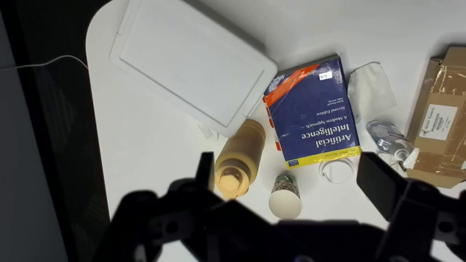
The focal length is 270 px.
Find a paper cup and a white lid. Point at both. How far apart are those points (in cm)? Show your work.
Paper cup: at (285, 204), depth ≈ 65.8 cm
White lid: at (177, 51), depth ≈ 56.2 cm
Offset across the image ≈ 42.6 cm
Depth offset = 65.8 - 56.2 = 9.6 cm
Straight-line distance = sqrt(offset across the image^2 + depth offset^2) = sqrt(42.6^2 + 9.6^2) = 43.7 cm
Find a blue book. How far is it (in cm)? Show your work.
Pixel: (306, 100)
Opposite edges: (299, 65), (320, 161)
Size in the image = sqrt((320 - 299)^2 + (161 - 65)^2) = 98 px
Actual size ≈ 24.3 cm
Depth = focal length * actual size / size in the image = 270 * 24.3 / 98 = 66.9 cm
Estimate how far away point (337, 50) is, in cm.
60.7
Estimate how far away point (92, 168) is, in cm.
193.6
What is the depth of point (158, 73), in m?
0.589
